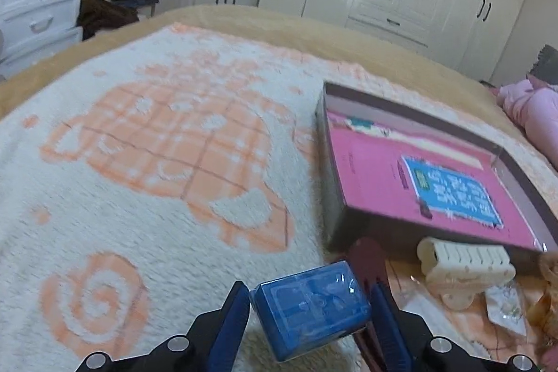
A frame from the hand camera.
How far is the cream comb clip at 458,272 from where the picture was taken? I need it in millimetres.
about 161 mm

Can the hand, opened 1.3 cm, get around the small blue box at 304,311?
no

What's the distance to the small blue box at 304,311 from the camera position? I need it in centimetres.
about 10.3 cm

